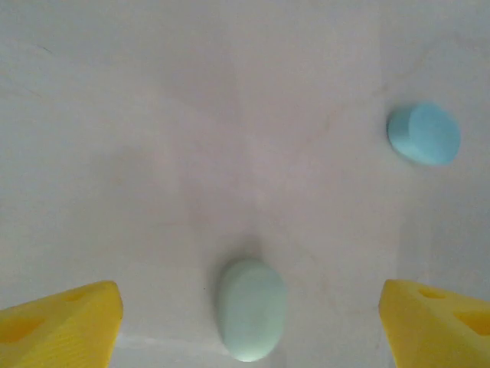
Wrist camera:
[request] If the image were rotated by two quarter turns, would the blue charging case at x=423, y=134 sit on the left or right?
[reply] left
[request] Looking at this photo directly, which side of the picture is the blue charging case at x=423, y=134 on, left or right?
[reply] right
